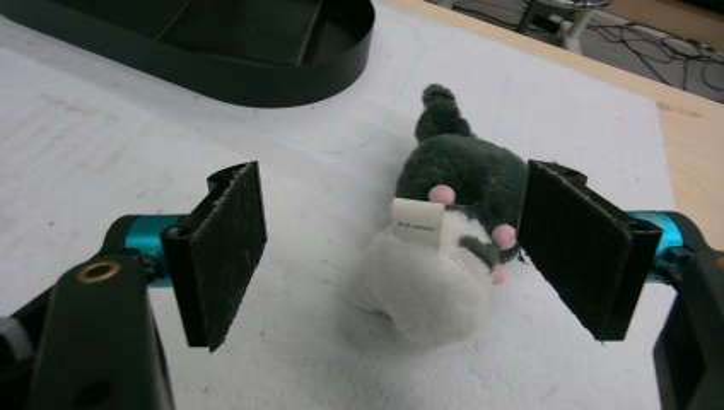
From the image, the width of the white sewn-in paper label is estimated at 1.7 centimetres.
